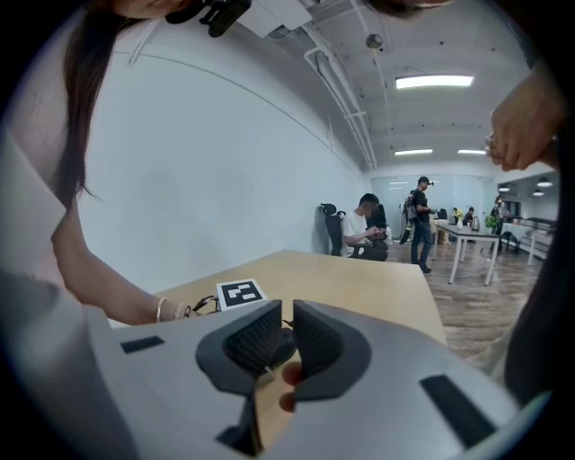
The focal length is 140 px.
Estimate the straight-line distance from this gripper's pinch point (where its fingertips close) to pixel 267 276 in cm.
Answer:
62.3

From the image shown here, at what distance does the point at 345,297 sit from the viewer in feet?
1.50

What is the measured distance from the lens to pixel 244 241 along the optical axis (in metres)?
0.91

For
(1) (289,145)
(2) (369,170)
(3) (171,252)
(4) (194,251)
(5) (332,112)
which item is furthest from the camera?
(2) (369,170)

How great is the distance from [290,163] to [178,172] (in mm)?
981

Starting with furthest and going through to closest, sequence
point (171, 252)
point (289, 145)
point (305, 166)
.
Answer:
1. point (305, 166)
2. point (289, 145)
3. point (171, 252)

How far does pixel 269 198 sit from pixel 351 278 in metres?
0.82

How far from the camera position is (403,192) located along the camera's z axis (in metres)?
3.69

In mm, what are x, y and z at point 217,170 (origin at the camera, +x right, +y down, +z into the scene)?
(-428, -380, 728)

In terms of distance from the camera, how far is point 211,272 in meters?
0.72

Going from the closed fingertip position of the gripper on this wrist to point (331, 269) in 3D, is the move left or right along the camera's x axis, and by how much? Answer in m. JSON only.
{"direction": "right", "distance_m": 0.244}

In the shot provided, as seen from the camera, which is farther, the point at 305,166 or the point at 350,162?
the point at 350,162

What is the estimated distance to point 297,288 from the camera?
55.4cm

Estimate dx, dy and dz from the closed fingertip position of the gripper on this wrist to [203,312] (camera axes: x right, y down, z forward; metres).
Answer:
(-0.286, 0.223, 0.277)

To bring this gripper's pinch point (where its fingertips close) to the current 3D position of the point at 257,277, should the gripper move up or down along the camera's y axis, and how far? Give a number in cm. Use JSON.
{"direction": "down", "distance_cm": 18.4}

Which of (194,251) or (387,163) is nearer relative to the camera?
(194,251)

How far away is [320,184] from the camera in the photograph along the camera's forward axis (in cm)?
173.7

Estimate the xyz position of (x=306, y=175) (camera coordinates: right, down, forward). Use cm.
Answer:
(21.5, -65.6, 147.9)

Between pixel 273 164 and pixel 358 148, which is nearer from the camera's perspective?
pixel 273 164

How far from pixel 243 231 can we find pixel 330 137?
7.367 ft

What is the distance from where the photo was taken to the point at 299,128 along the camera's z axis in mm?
1344

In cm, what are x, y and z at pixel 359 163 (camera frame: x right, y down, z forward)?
(238.3, -231.6, 390.8)

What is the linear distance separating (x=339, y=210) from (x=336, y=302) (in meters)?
2.12

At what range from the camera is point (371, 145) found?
276.7 cm

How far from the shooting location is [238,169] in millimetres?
836

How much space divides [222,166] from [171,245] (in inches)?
21.51

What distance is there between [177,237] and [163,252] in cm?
10.4
